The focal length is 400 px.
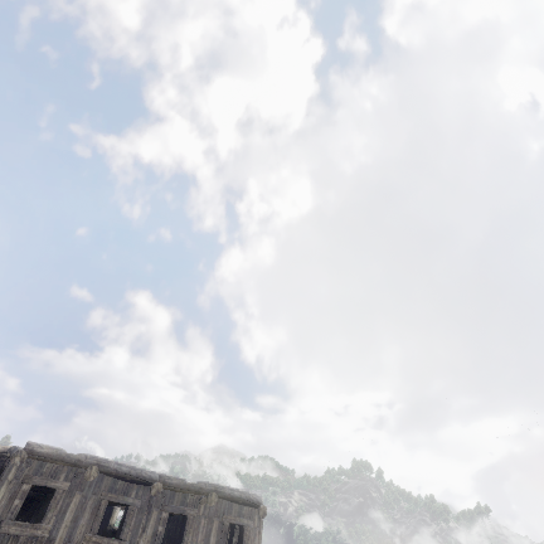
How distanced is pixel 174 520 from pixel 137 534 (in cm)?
428

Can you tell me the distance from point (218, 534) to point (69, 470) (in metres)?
5.70

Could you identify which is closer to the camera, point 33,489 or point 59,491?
point 59,491

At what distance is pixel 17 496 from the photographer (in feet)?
42.8

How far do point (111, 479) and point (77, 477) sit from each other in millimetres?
1101

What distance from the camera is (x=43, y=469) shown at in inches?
541

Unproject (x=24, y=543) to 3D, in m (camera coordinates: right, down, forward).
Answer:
(-6.83, 7.62, 12.71)

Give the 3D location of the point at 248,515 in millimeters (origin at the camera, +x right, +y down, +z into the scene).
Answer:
(-720, 9342, 16398)

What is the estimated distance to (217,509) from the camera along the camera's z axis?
15.9 m

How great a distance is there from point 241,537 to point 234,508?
98 cm

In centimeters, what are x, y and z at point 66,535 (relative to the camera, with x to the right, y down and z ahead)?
(-598, 782, 1327)

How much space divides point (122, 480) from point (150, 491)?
1029 mm

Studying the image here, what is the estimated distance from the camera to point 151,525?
574 inches

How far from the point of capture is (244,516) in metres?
16.3

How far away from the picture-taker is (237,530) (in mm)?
17521

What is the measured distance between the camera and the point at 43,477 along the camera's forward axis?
1358 cm

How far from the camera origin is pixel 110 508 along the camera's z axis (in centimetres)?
1793

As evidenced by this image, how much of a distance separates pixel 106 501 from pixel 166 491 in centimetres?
201

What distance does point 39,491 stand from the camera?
56.1 feet
